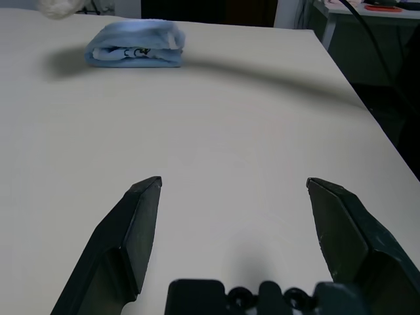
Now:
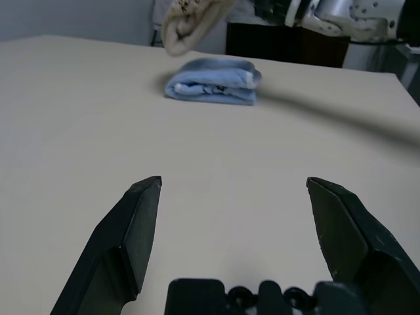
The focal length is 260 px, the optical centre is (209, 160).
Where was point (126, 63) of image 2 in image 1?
[33, 30]
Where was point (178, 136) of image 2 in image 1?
[100, 105]
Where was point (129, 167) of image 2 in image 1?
[45, 143]
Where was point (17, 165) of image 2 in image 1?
out of view
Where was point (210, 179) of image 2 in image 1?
[137, 144]
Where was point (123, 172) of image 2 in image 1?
[38, 149]
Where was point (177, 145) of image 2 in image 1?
[100, 114]
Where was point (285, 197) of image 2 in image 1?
[214, 153]
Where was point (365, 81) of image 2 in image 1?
[288, 38]
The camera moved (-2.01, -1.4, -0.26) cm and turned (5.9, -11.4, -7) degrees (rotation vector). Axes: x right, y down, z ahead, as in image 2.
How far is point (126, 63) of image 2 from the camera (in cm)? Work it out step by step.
Match in image 1: (33, 30)
Lens distortion: small
With the camera's turn undone = (33, 30) rotated by (-5.9, 11.4, 7) degrees = (119, 58)
Shift in x = 119 - 126 = -7 px, too small to triangulate
Estimated depth ≈ 67.0 cm
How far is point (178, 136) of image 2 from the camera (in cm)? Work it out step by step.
Match in image 1: (100, 105)
Lens distortion: small
With the camera's turn undone = (100, 105) rotated by (-5.9, 11.4, 7) degrees = (163, 126)
Shift in x = 163 - 178 = -15 px
Pixels from centre = 163 - 209 = -46 px
Depth = (focal length * move right - pixels from centre * move ahead) / shift = (260 * (-2.01) - (-46) * (-0.26)) / (-15) = (-522.6 - 11.96) / (-15) = -534.56 / (-15) = 35.6 cm
